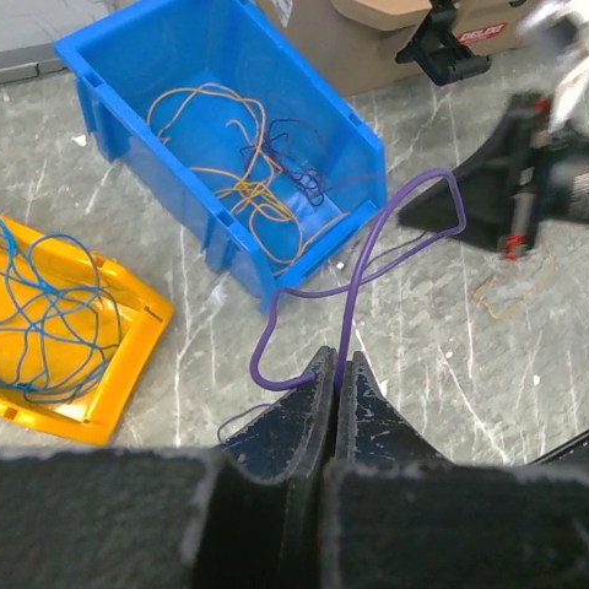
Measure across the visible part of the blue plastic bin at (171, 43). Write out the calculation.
True size: about 16.7 cm
Edges: (151, 190), (296, 54)
Size in pixels = sqrt((296 - 151)^2 + (190 - 54)^2) = 199 px
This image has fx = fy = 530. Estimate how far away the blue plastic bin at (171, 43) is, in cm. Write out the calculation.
Depth = focal length * true size / size in pixels = 530 * 16.7 / 199 = 44.5 cm
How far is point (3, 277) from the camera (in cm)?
41.2
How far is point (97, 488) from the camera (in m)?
0.03
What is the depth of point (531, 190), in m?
0.34
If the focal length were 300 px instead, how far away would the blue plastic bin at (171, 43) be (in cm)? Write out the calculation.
Depth = focal length * true size / size in pixels = 300 * 16.7 / 199 = 25.2 cm
